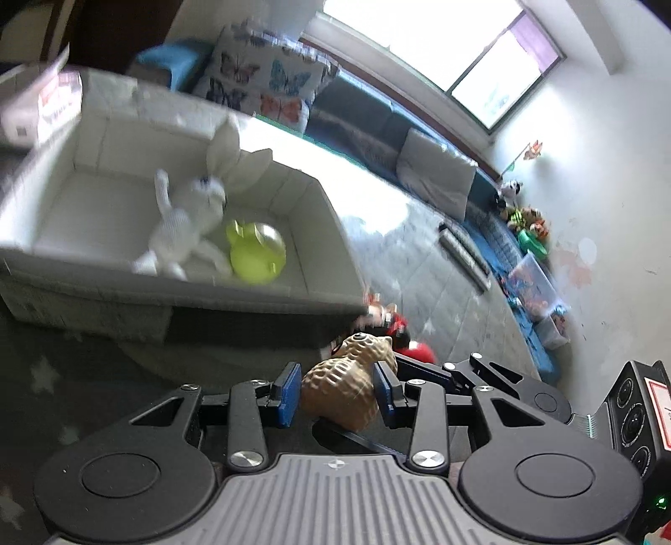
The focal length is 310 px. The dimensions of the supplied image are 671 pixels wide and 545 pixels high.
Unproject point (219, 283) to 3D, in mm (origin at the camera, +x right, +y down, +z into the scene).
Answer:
(-67, -6, 168)

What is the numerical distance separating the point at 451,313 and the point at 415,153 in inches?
66.29

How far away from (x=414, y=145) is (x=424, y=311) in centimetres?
173.8

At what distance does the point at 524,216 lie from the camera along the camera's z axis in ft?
6.794

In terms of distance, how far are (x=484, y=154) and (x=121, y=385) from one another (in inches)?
127.80

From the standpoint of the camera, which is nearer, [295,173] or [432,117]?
[295,173]

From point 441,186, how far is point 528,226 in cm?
81.3

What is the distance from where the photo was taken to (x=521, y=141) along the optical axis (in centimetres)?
223.3

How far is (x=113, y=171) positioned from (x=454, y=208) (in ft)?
6.693

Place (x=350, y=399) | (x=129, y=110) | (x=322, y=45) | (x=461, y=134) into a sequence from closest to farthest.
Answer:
(x=350, y=399), (x=129, y=110), (x=322, y=45), (x=461, y=134)

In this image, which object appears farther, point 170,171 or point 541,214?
point 541,214

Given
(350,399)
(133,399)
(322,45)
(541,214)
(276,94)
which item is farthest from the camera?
(541,214)

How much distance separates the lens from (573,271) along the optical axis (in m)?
1.693

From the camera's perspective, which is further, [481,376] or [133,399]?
[481,376]

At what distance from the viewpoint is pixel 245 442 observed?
6.6cm

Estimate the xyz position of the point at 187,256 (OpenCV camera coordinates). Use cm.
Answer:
(-12.3, -3.1, 23.2)

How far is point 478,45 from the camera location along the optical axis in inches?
75.11

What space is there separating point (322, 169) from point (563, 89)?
117.05 inches

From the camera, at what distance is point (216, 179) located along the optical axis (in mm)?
258

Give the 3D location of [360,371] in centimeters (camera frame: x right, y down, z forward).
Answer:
(1.1, 3.7, 14.6)

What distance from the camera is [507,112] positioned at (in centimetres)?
239.2

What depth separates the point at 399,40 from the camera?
1919mm

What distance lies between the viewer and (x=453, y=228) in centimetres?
69.4
